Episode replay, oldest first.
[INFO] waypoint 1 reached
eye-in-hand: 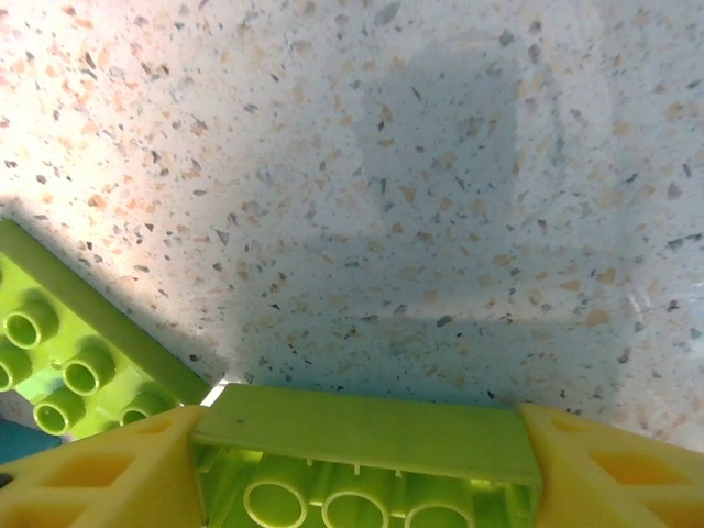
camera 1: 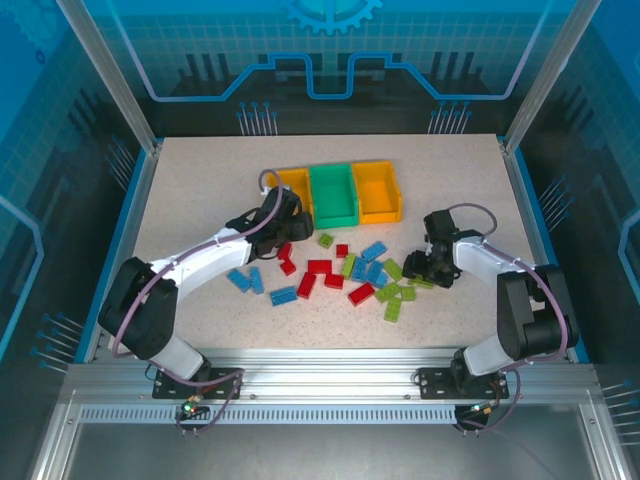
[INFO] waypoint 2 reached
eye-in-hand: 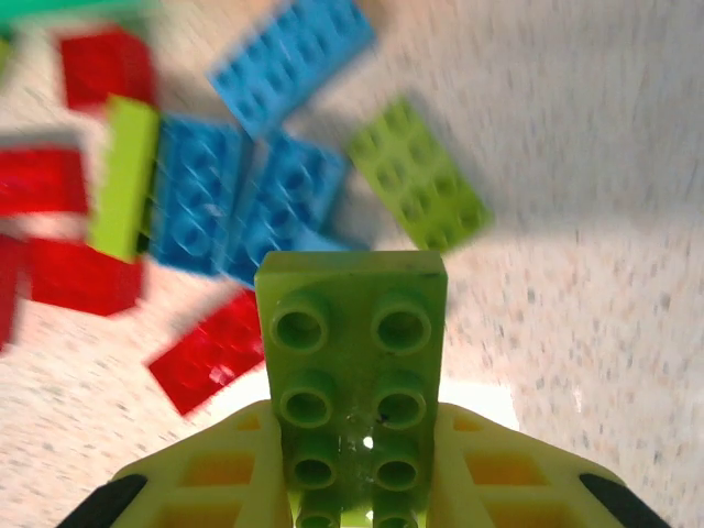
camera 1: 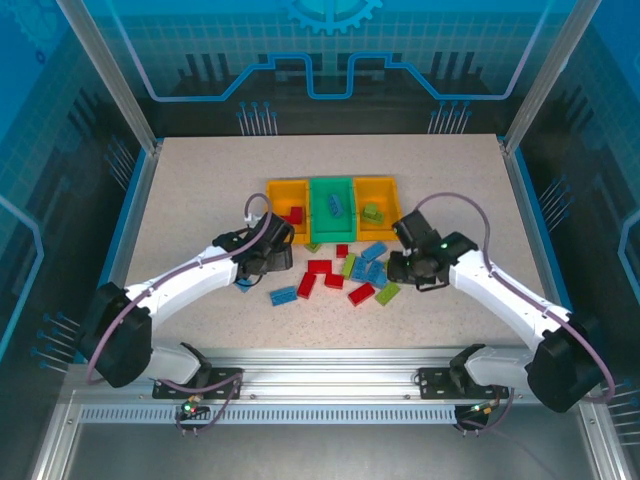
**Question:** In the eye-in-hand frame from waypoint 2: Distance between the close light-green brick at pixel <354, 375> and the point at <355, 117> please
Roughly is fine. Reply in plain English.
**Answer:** Roughly 0.14 m in a straight line.

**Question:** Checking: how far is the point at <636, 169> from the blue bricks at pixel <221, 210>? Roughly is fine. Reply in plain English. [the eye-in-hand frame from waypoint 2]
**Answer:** Roughly 0.17 m in a straight line.

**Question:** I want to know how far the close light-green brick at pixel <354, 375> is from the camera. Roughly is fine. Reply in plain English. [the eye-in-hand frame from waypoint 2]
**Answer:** Maybe 0.08 m.

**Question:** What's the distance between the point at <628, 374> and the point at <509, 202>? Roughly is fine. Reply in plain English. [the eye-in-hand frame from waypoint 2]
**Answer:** 0.09 m or so.

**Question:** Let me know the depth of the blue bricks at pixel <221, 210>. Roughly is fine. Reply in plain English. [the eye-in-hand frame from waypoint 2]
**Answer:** It's 0.18 m away.

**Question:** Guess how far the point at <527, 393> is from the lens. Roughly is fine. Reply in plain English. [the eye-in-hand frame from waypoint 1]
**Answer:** Looks like 0.09 m.

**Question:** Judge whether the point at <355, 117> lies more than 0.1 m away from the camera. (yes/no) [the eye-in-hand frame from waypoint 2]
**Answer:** yes

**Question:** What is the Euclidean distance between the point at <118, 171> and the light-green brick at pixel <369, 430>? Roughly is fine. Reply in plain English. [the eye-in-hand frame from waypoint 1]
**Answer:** Roughly 0.08 m in a straight line.

